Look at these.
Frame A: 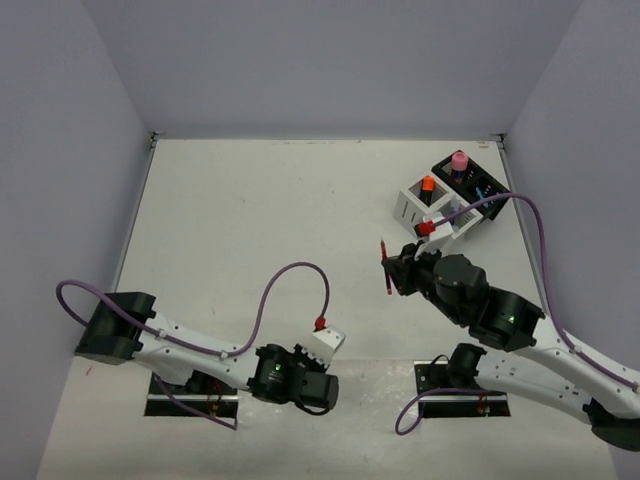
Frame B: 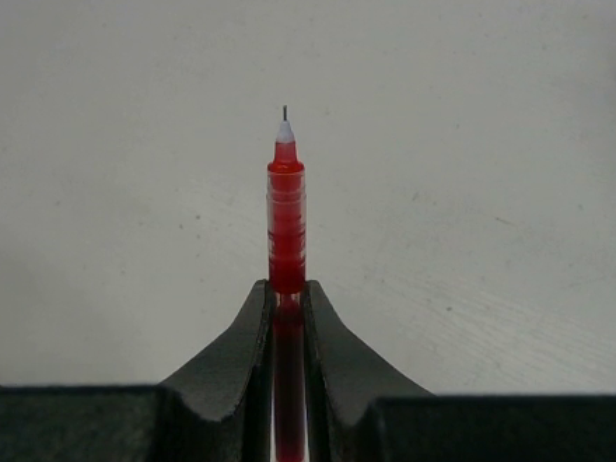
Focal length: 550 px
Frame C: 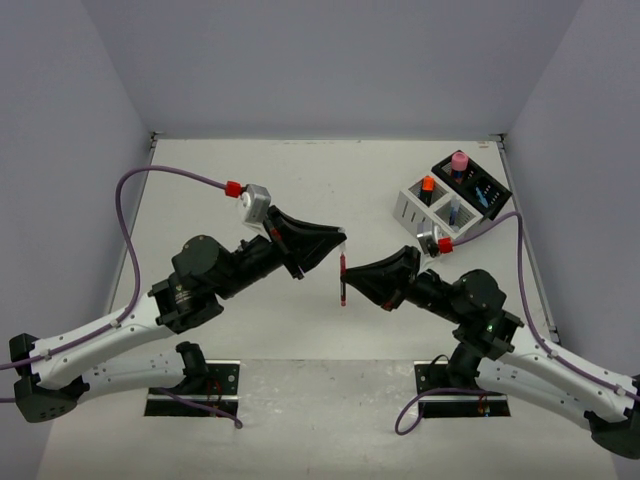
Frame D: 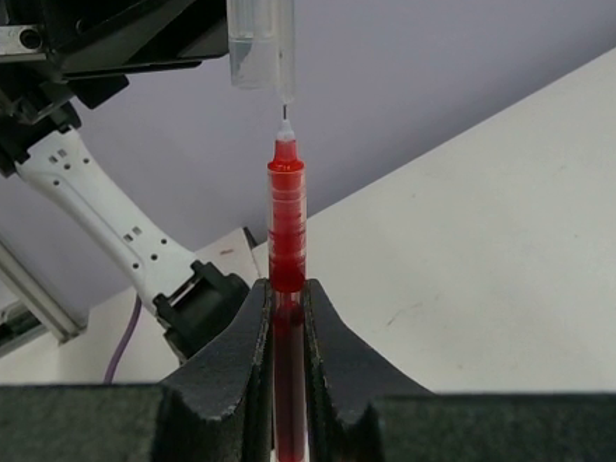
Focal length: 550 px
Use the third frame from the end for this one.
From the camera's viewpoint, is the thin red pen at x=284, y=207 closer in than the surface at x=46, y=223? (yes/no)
yes
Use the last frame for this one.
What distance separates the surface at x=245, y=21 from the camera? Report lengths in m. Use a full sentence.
From the lens, the surface at x=245, y=21 is about 0.115 m away.
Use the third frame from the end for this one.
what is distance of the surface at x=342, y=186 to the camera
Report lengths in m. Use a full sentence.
The camera sees the surface at x=342, y=186 at a depth of 0.424 m.
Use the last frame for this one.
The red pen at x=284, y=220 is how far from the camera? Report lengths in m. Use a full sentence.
The camera sees the red pen at x=284, y=220 at a depth of 0.134 m.
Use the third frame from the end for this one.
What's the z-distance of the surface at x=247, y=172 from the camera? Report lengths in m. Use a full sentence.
The camera is separated from the surface at x=247, y=172 by 0.445 m.
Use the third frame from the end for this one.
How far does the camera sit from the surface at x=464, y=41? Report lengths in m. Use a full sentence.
In camera coordinates, the surface at x=464, y=41 has a depth of 0.442 m.
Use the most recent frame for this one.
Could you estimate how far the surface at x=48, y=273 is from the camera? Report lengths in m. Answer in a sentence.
The camera's distance to the surface at x=48, y=273 comes out to 0.793 m.
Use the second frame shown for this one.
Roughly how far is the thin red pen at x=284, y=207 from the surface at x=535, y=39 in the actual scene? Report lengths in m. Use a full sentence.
A string stretched from the thin red pen at x=284, y=207 to the surface at x=535, y=39 would measure 0.378 m.
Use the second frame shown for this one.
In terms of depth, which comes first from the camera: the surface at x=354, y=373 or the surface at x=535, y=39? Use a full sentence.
Of the surface at x=535, y=39 and the surface at x=354, y=373, the one nearer the lens is the surface at x=354, y=373.
